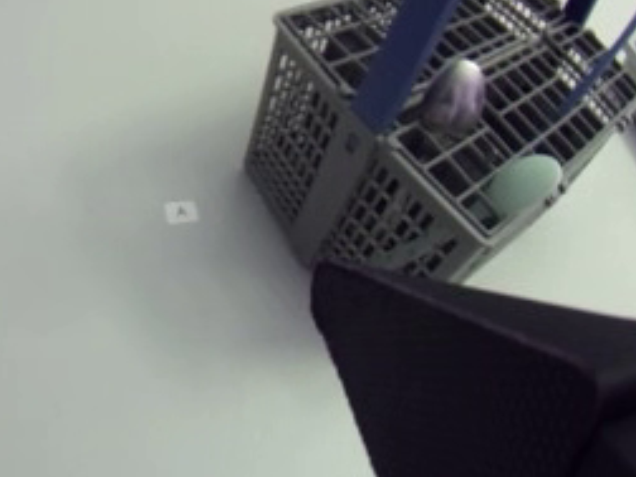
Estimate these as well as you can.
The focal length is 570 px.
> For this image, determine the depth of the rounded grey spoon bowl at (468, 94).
About 0.243 m.
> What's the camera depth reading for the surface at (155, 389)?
About 0.271 m.
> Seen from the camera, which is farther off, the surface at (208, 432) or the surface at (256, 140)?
The surface at (256, 140).
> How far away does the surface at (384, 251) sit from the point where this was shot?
About 0.272 m.
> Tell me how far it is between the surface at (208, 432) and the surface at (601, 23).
About 0.653 m.
